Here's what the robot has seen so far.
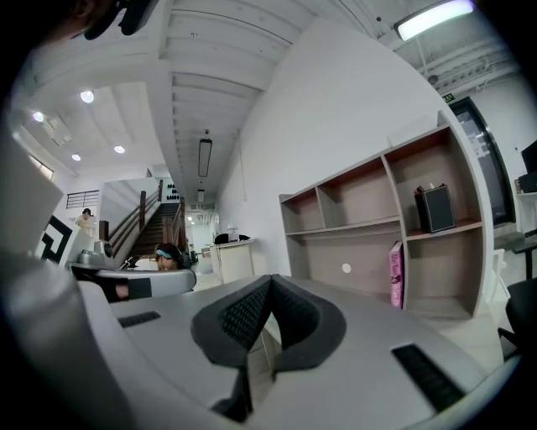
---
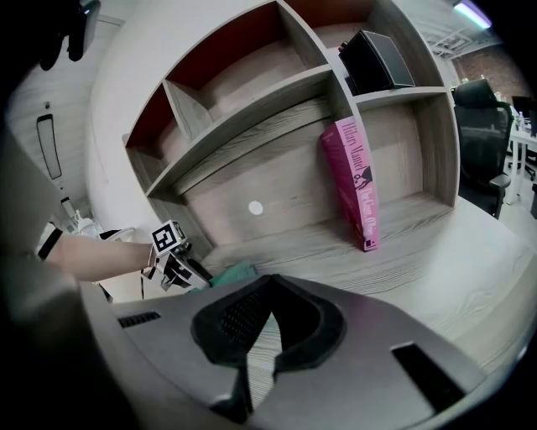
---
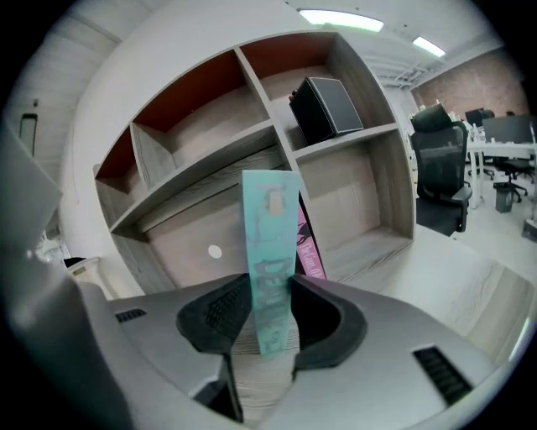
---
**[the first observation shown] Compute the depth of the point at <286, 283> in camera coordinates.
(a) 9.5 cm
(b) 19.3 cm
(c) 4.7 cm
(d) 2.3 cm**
(a) 9.5 cm

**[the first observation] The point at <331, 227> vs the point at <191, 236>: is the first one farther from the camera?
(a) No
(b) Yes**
(a) No

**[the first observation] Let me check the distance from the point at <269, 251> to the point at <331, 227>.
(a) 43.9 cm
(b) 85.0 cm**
(b) 85.0 cm

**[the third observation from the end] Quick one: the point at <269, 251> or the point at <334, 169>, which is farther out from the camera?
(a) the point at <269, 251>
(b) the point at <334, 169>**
(a) the point at <269, 251>

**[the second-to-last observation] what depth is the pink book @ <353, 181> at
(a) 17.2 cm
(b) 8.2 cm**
(a) 17.2 cm

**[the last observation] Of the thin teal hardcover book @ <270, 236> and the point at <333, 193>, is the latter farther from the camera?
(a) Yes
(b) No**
(a) Yes

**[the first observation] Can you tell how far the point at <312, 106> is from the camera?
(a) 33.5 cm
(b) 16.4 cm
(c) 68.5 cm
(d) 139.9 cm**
(c) 68.5 cm

